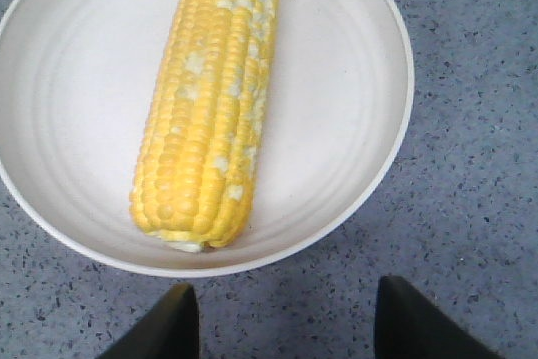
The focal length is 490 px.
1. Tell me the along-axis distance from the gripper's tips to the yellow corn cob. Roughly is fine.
3in ahead.
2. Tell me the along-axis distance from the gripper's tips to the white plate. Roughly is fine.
6in ahead.
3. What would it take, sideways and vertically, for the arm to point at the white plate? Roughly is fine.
4in left and 2in up, then it's aligned.
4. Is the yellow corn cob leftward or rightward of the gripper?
left
